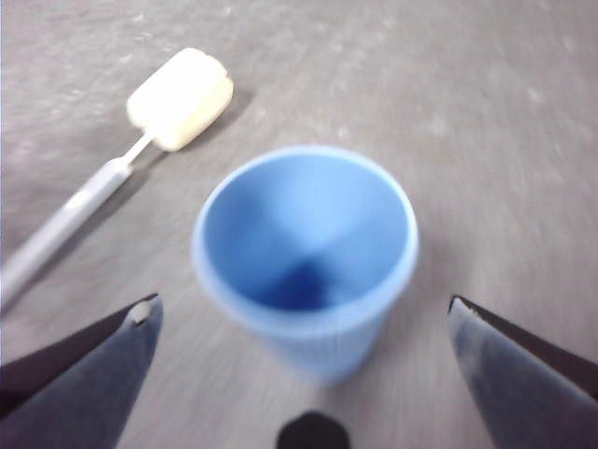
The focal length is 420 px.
Q: Straight-line distance, gripper fingertips to the blue cup?
Options: 5.4 cm | 13.1 cm | 8.4 cm
A: 8.4 cm
Q: side-to-side offset of the grey handle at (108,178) from fingertips
Options: 14.0 cm right | 14.0 cm left
A: 14.0 cm left
Q: Still short of the grey handle after the jaws advance 10 cm straight ahead?
Options: No | Yes
A: Yes
